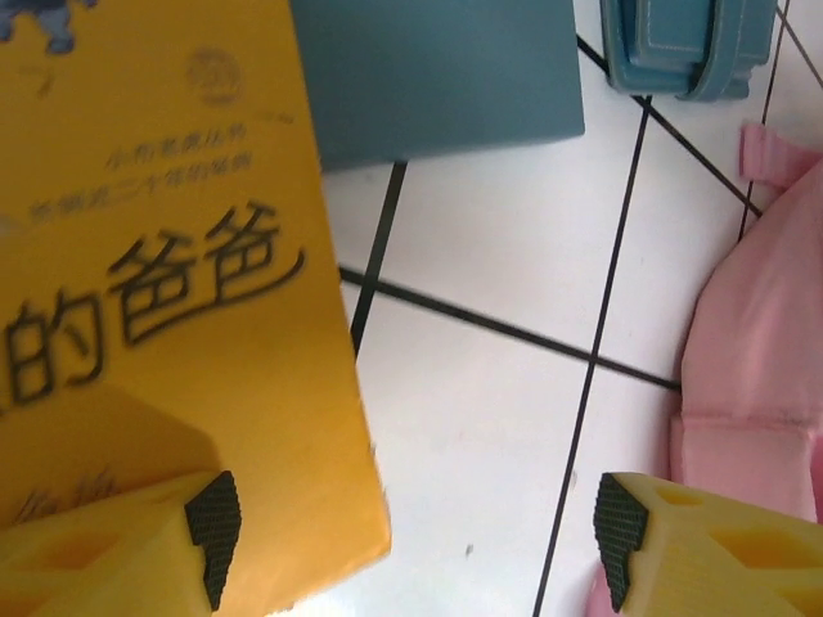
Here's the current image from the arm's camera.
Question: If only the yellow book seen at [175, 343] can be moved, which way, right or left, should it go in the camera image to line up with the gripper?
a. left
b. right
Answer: b

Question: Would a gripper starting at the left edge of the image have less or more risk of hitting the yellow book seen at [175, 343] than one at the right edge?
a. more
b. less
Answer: a

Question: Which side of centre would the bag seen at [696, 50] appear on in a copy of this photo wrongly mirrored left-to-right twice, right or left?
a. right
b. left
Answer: a

